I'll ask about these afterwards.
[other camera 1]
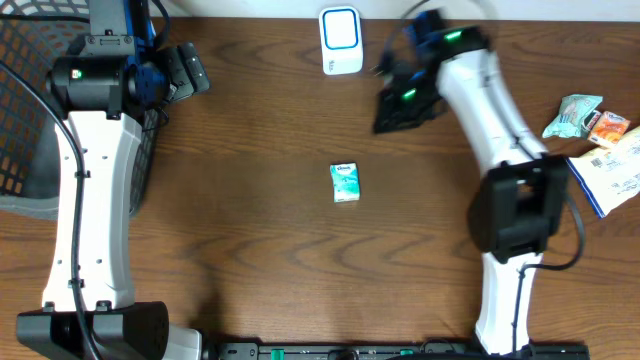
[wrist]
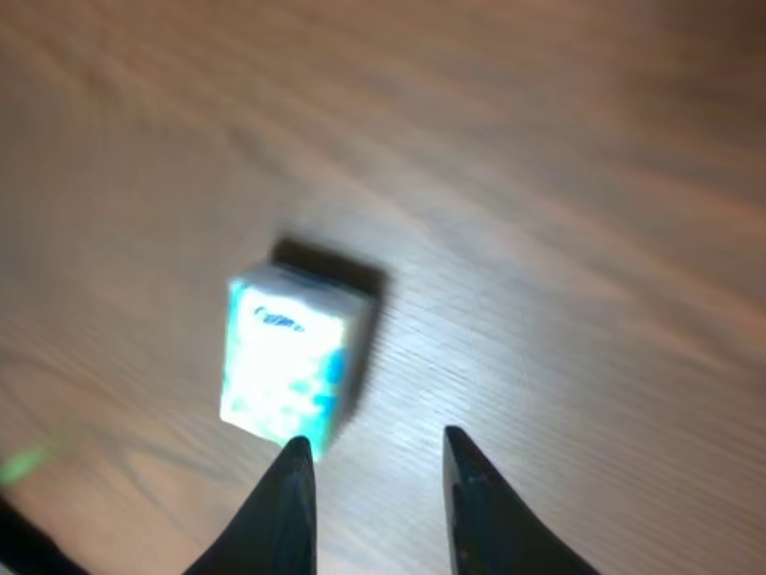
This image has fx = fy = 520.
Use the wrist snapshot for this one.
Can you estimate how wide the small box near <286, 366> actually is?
Maybe 55 mm.
